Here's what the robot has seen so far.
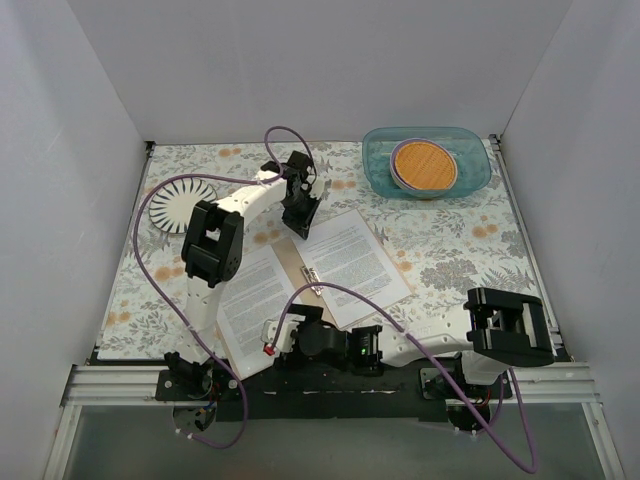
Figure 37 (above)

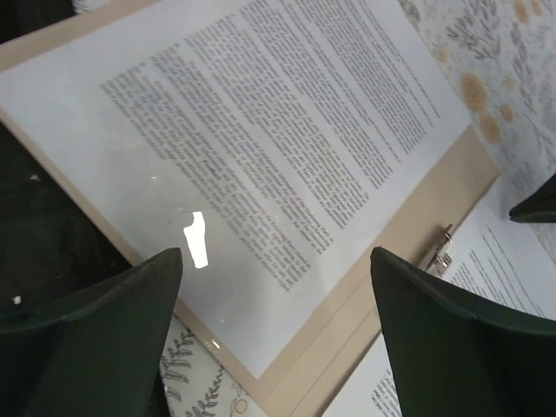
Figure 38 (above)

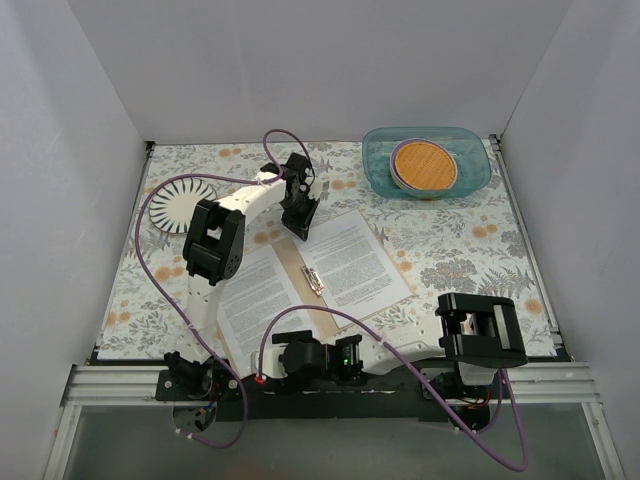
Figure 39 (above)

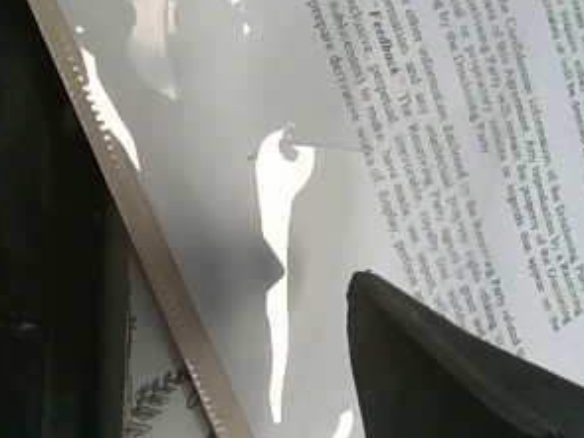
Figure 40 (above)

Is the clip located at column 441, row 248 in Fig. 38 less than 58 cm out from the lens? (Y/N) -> Y
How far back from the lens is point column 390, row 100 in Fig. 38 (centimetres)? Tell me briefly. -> Depth: 28.4 cm.
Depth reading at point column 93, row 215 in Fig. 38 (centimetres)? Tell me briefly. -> Roughly 17.8 cm.
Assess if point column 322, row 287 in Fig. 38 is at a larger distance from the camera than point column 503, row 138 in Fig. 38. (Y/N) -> N
